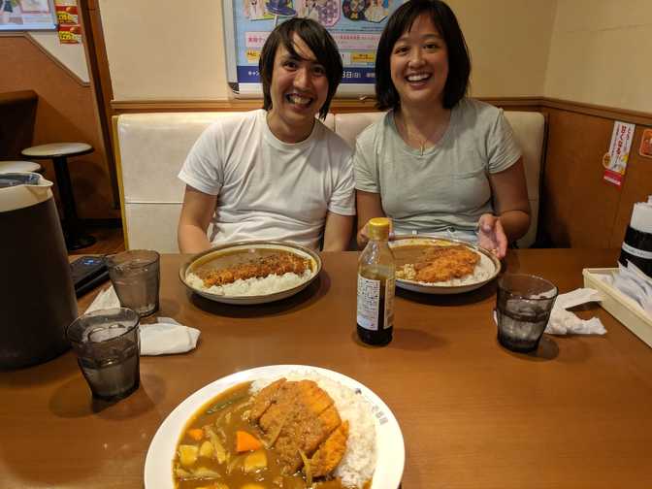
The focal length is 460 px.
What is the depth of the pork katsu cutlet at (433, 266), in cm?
123.7
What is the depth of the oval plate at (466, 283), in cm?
122.7
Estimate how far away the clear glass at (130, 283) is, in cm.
107.2
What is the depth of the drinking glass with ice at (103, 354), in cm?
81.6
